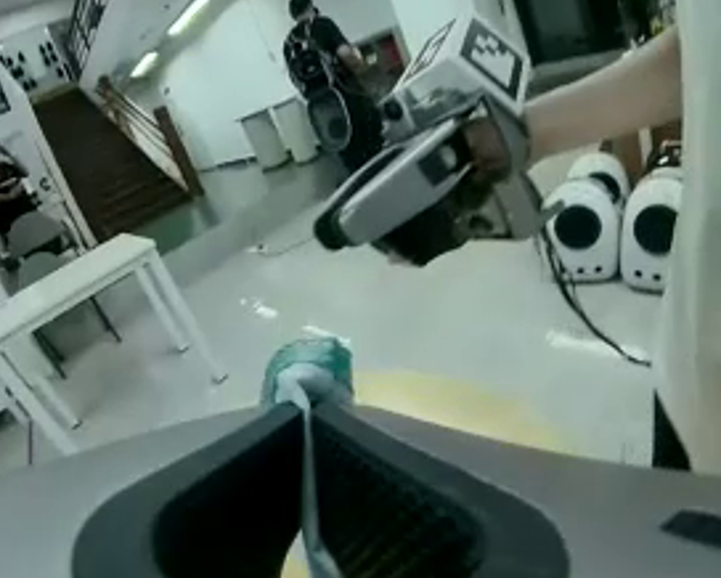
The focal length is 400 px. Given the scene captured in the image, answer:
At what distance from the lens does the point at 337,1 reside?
3.16m

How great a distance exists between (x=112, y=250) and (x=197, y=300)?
1164mm

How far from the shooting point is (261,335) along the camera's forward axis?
2.17 metres

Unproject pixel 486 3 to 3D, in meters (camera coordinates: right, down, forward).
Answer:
(1.630, -3.328, 4.010)

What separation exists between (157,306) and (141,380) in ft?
1.46

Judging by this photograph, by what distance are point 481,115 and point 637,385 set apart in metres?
1.30

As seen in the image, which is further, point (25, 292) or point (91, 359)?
point (91, 359)

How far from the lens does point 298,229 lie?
11.184ft

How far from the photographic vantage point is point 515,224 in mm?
282

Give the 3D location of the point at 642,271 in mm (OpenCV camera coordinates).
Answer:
(1073, -30, 1406)

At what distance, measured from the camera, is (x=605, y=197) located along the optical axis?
1.46 metres

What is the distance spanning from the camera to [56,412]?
2.02 meters

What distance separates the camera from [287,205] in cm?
375.4

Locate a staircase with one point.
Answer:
(99,155)

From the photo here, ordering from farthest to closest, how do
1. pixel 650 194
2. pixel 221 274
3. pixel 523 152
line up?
pixel 221 274, pixel 650 194, pixel 523 152

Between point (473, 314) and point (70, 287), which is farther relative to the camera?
point (473, 314)

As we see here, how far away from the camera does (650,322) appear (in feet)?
4.37

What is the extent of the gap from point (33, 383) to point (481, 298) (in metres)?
3.01
